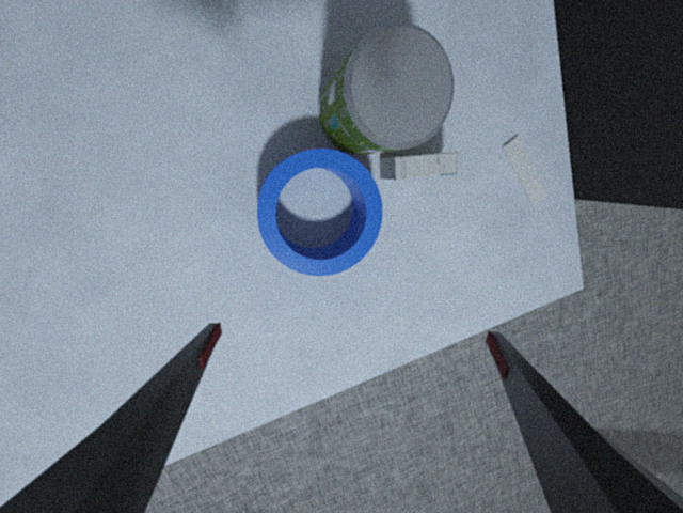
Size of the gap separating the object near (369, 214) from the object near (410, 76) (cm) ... 0.6
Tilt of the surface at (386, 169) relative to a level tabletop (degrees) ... 90
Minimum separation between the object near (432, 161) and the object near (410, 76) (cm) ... 0.8
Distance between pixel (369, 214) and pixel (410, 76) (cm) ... 11.2
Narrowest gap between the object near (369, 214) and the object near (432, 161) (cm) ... 1.9
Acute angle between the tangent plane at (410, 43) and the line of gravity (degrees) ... 90
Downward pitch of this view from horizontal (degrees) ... 71
